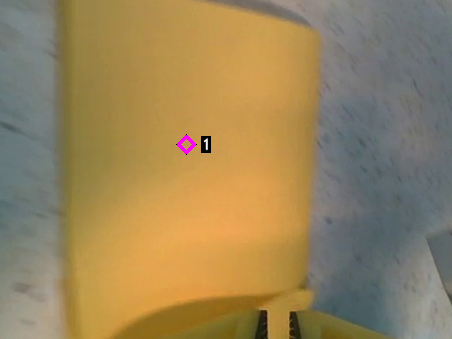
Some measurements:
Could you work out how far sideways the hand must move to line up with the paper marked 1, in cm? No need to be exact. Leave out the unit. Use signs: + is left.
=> 3
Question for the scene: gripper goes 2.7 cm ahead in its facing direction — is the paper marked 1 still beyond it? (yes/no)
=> yes
